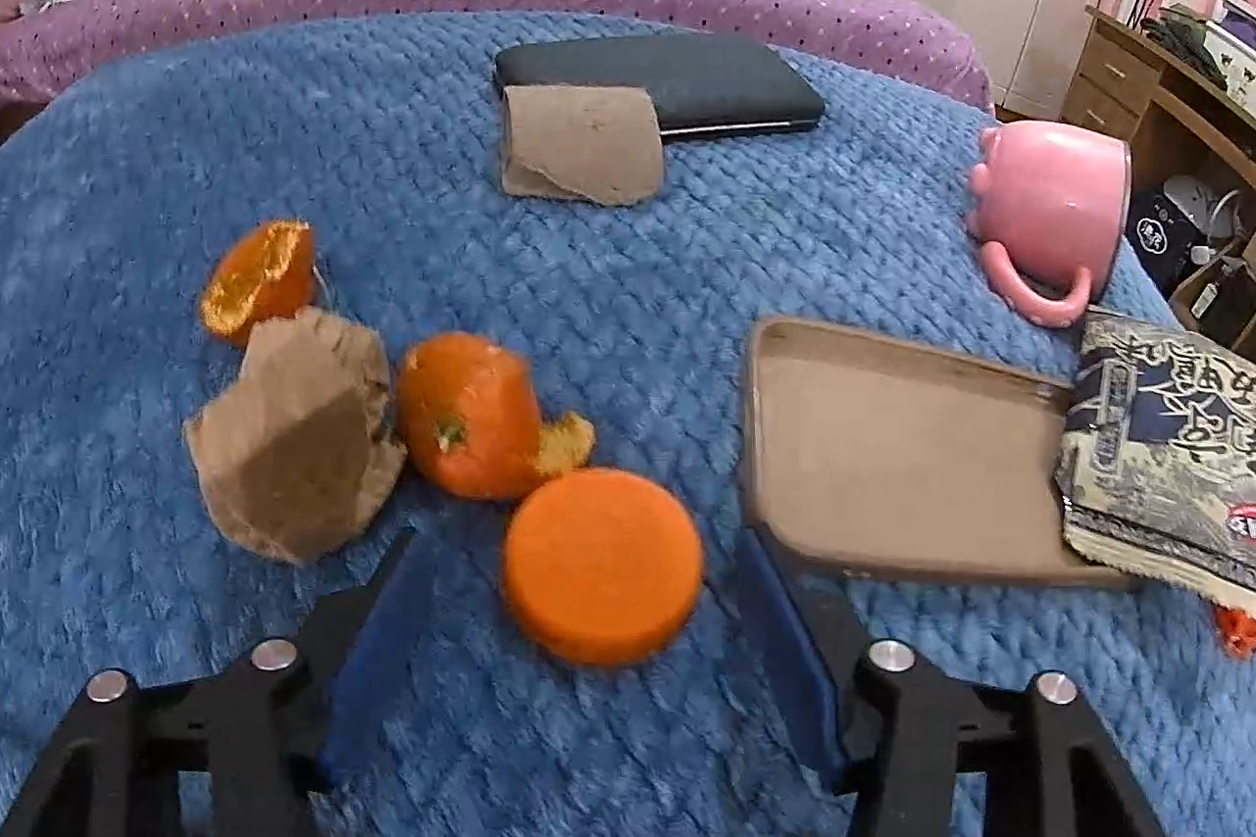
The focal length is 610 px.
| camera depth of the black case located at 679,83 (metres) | 0.26 |
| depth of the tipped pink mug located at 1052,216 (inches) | 7 |
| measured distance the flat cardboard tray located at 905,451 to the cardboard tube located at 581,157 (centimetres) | 14 |
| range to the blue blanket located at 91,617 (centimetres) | 10 |
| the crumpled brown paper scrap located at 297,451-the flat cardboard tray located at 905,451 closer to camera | crumpled brown paper scrap |
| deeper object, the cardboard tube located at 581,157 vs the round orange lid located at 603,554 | cardboard tube |
